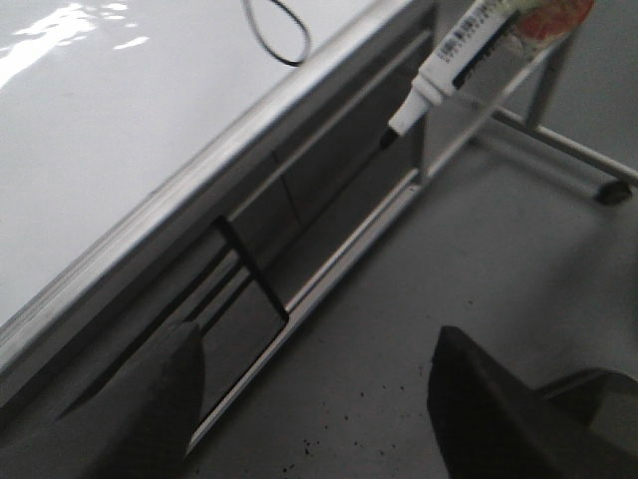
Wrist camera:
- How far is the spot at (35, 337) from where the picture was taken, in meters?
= 0.288
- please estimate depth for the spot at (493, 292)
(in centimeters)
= 108.4
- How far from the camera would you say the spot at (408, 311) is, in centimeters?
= 109.6
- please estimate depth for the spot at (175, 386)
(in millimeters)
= 92
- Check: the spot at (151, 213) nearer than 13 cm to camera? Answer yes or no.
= no
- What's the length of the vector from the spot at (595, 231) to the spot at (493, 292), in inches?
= 10.9
